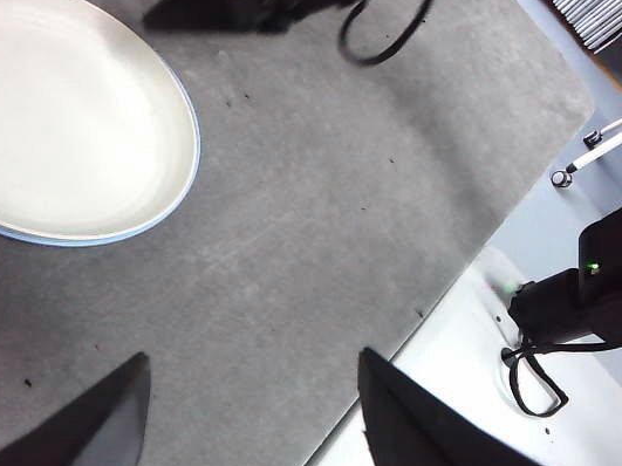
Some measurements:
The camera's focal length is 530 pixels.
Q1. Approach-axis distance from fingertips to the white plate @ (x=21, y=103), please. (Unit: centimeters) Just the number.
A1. 27.4

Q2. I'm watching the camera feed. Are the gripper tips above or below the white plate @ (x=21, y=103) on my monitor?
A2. below

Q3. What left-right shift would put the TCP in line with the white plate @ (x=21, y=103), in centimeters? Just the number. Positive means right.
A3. -16.3

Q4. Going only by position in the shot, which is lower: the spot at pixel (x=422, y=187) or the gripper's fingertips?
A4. the gripper's fingertips

